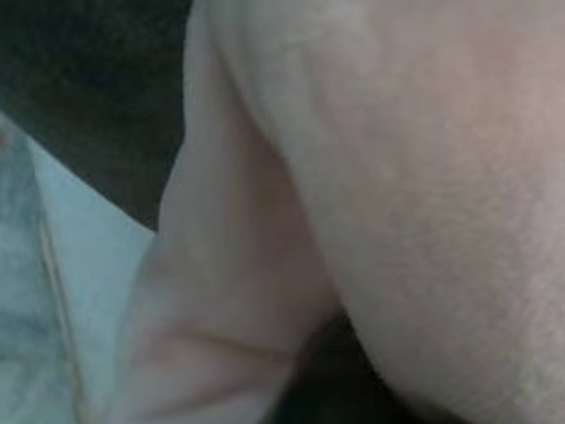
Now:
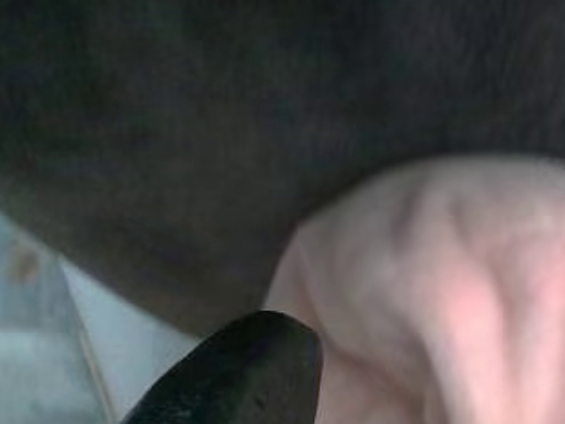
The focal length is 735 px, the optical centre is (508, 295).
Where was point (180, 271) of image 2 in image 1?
[88, 78]
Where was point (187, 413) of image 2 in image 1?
on the gripper
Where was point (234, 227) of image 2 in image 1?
out of view
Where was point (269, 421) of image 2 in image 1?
on the gripper
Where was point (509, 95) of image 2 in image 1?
out of view
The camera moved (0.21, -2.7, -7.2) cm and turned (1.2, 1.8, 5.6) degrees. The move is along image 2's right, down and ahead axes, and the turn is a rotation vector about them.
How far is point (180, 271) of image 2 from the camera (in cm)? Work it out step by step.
In image 1: (88, 78)
Lens distortion: small
Corrected for the turn = (88, 78) rotated by (-1.2, -1.8, -5.6) degrees = (40, 134)
Disparity in x = 40 - 180 = -140 px
Pixels from centre = 40 - 508 = -468 px
Depth = (focal length * move right - pixels from centre * move ahead) / disparity = (735 * 0.21 - (-468) * (-7.2)) / (-140) = (154.35 - 3369.6) / (-140) = -3215.25 / (-140) = 23.0 cm
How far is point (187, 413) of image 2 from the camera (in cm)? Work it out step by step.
In image 1: it moves with the camera, so can't triangulate
Estimated depth: about 6.8 cm
